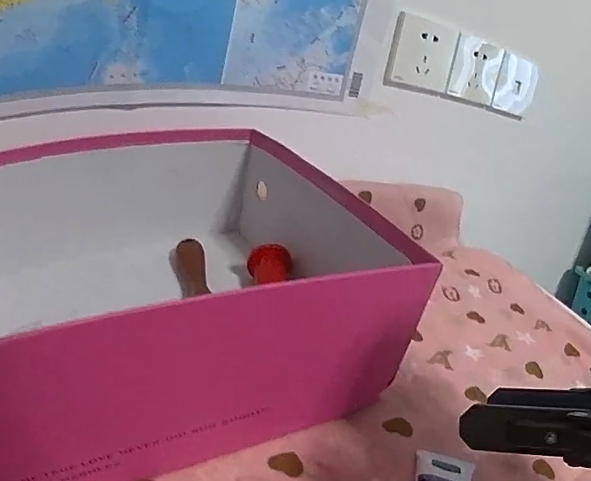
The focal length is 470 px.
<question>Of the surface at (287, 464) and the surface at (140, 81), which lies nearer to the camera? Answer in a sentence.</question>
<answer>The surface at (287, 464) is closest.</answer>
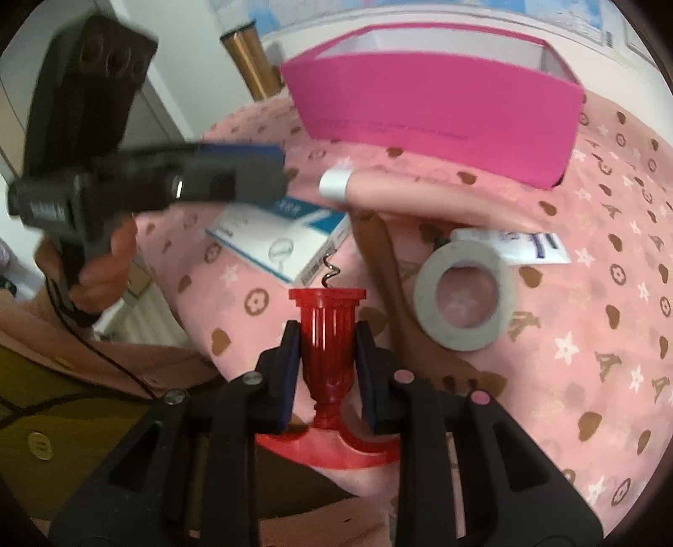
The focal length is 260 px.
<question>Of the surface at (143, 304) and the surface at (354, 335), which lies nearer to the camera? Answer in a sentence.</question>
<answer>The surface at (354, 335) is closest.</answer>
